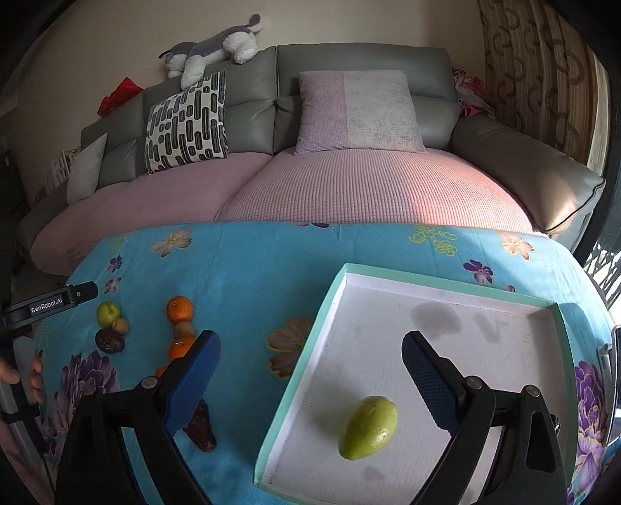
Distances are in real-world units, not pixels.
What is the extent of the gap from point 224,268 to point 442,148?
2.905 ft

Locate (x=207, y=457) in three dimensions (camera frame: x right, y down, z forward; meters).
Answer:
(-0.087, 0.163, 0.141)

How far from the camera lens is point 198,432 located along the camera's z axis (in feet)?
0.473

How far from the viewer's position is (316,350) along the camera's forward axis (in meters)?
0.210

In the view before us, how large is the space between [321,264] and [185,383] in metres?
0.249

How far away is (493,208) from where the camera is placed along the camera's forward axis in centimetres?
38.7

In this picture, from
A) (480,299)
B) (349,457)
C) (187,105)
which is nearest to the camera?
(349,457)

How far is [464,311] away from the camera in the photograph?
22.5cm

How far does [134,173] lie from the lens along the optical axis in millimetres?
961

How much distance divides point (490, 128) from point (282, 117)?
2.630ft

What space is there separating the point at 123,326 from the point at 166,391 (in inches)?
10.60

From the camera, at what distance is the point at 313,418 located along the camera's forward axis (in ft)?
0.554

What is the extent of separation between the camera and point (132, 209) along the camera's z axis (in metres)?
0.546

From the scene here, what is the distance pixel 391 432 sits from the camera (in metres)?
0.132

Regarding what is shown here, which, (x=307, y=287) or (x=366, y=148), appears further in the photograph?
(x=366, y=148)

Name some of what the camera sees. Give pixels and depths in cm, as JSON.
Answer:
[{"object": "white tray", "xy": [446, 288], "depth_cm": 22.9}]

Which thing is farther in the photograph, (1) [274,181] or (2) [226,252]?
(1) [274,181]

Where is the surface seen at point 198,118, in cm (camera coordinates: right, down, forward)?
(-41.2, -55.4, 68.9)
